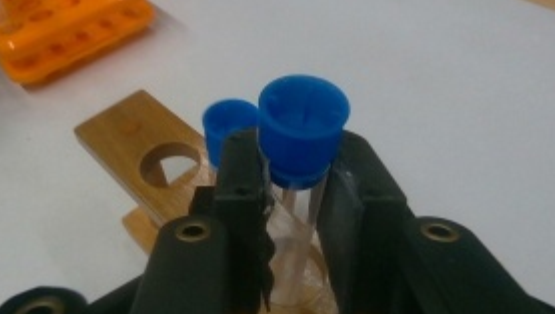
Distance of the spot at (x=29, y=247) from the lens? (in centimetres) Tell me briefly.
It's about 23.4 cm away.
At what distance from the camera does the spot at (x=477, y=33) appear? (in centimetres) Tell me briefly.
Its depth is about 34.7 cm.
What's the length of the vector from the spot at (x=403, y=23) to the spot at (x=133, y=207)? (in centimetres) Tell me briefly.
About 25.9 cm apart.
Compute the depth difference, the spot at (x=403, y=23) minus the spot at (x=245, y=123). (in centimetres) Tell me briefly.
The spot at (x=403, y=23) is farther by 26.1 cm.
Straight-line distance, the spot at (x=245, y=123) to the spot at (x=477, y=33)? (in centimetres) Tell me briefly.
~31.0 cm
What depth does the camera see the spot at (x=393, y=17) at? (in centimetres) Tell me briefly.
The depth is 36.6 cm.
How far from the camera would you say the spot at (x=133, y=207) is? (in centimetres) Tell me briefly.
The spot at (x=133, y=207) sits about 24.9 cm away.
